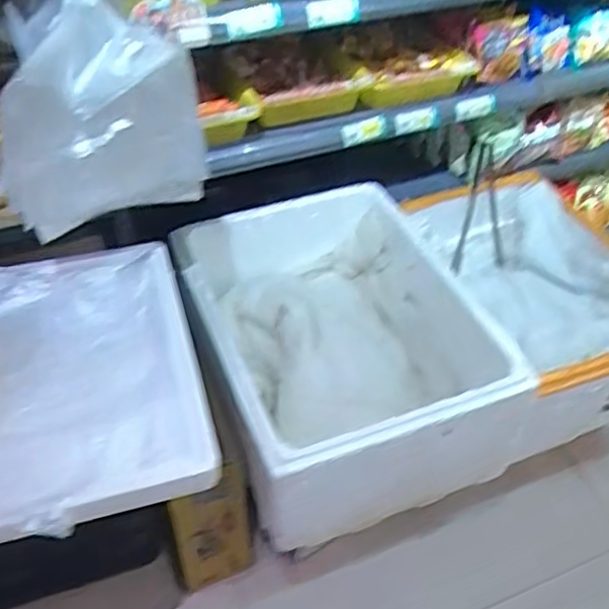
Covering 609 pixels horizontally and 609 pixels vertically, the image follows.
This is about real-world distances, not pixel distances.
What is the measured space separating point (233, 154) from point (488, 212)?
1.982 ft

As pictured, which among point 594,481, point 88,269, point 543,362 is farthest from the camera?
point 594,481

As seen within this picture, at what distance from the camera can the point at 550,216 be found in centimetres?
136.6

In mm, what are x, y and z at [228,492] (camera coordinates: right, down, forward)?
(-125, 307, 1100)

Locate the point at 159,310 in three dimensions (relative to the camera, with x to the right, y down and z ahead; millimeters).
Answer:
(-215, 8, 1004)

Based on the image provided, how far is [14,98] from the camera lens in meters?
0.78

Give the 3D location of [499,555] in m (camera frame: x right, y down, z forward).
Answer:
(0.381, 0.492, 1.310)

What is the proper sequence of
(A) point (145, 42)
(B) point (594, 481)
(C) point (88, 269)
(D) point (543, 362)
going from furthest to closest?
(B) point (594, 481) > (D) point (543, 362) > (C) point (88, 269) > (A) point (145, 42)

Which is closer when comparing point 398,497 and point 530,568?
point 398,497

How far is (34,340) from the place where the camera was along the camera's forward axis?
96.0 centimetres

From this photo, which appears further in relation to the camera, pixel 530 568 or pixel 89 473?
pixel 530 568

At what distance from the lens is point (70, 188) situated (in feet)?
2.89

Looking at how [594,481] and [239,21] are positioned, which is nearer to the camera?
[239,21]

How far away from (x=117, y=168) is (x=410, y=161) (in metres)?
0.83

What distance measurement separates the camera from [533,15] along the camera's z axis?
50.69 inches

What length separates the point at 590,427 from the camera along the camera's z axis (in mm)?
1230

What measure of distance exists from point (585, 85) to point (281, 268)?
2.505 feet

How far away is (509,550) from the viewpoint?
131.3cm

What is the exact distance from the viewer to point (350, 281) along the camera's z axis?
1.39m

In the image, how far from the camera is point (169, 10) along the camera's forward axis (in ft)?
3.31

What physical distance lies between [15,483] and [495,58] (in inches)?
43.36

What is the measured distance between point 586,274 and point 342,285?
0.49 m

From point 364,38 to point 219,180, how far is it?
0.40 metres
